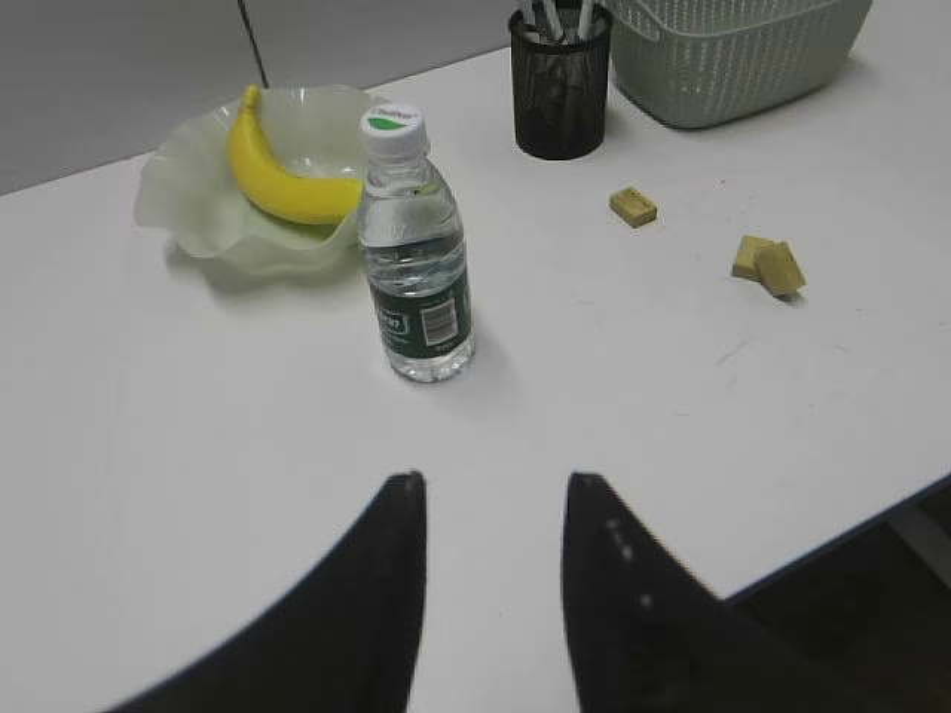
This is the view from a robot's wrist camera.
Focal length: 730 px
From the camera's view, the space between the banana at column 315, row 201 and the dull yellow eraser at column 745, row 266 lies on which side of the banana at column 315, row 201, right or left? right
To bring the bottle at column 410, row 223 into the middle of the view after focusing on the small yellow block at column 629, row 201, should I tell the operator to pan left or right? left
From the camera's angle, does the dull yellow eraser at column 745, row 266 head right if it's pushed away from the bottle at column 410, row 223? yes
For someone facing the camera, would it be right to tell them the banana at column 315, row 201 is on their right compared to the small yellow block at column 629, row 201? yes
